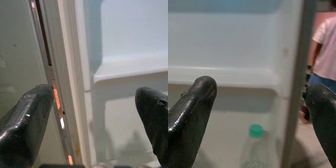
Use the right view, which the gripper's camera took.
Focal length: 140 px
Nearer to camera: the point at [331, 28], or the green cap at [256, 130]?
It looks like the green cap at [256, 130] is nearer.

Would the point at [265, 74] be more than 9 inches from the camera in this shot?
yep

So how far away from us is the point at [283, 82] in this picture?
Roughly 239 millimetres from the viewpoint.

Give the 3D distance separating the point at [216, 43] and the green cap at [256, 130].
Approximately 191 millimetres.

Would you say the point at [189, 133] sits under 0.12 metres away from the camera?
yep

